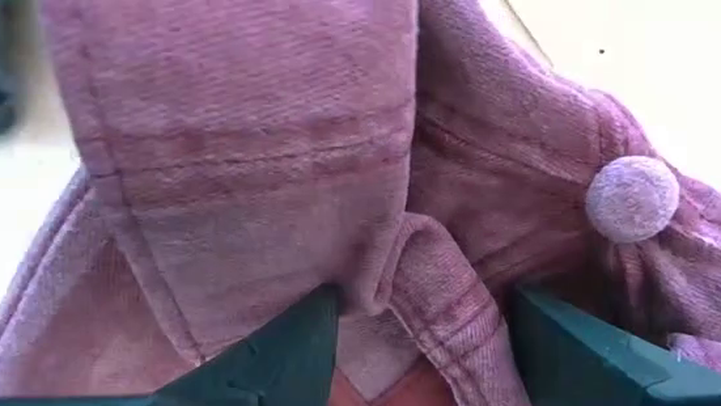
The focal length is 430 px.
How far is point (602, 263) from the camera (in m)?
0.094
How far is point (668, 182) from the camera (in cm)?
7.9
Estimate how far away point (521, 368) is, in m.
0.104
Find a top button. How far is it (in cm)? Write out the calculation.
Location: (633, 198)
Edge pixels: (632, 156), (632, 242)
Apparent size = 242 - 156 = 86 px
Physical size ≈ 1.7 cm
Distance from the camera = focal length · physical size / apparent size = 430 · 1.7 / 86 = 8.5 cm
